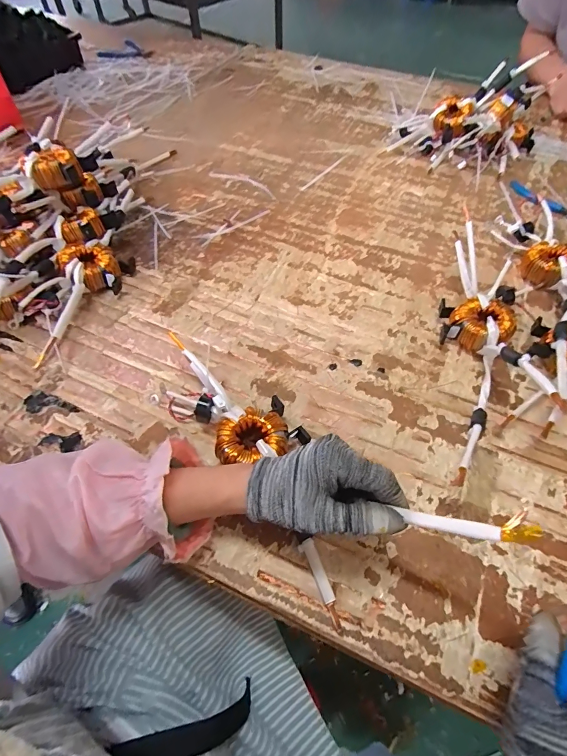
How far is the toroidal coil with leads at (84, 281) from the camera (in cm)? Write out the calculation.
Edges: (34, 364), (136, 268)
Real span ≈ 18.3 cm
Span in pixels = √((136 − 34)² + (364 − 268)²) = 140 px
Focal length ≈ 370 px
Distance = focal length × real span / span in pixels = 370 × 18.3 / 140 = 48.4 cm
